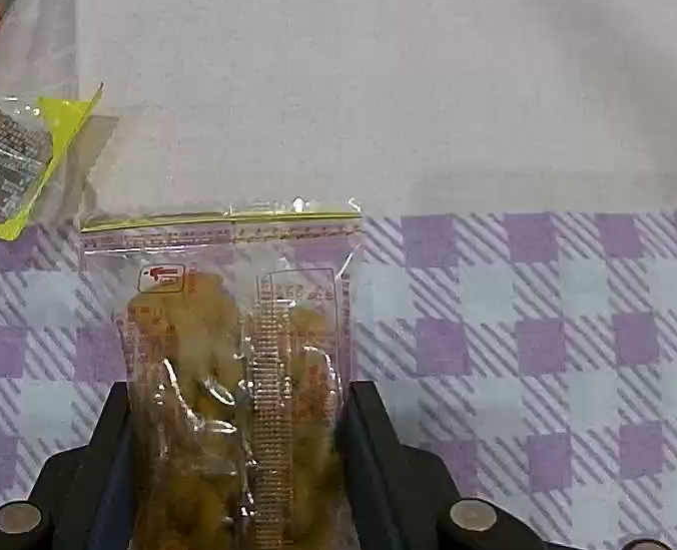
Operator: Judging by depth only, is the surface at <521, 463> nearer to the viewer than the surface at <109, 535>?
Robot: Nope.
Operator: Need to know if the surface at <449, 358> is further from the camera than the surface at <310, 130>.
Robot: Nope.
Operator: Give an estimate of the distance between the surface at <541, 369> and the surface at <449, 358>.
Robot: 2.3 cm.
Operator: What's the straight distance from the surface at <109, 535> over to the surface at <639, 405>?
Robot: 12.3 cm.
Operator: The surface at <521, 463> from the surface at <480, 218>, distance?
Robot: 6.3 cm.
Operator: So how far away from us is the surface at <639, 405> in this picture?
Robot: 13.8 cm.
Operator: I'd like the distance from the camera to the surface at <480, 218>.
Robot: 15.8 cm.
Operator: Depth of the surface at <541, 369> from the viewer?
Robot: 14.2 cm.
